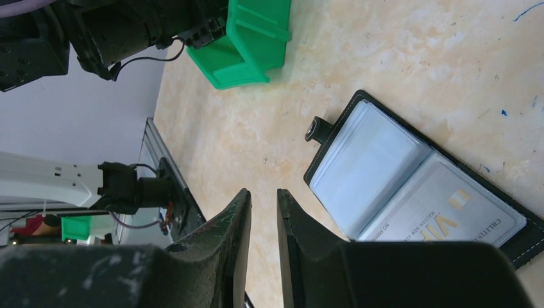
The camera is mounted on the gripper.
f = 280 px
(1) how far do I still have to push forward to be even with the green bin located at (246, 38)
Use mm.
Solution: 195 mm.
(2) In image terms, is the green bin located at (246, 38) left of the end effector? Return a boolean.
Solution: True
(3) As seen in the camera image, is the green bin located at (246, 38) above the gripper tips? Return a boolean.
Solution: True.
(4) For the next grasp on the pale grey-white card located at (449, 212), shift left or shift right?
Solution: Right.
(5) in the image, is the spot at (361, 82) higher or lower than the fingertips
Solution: Higher.
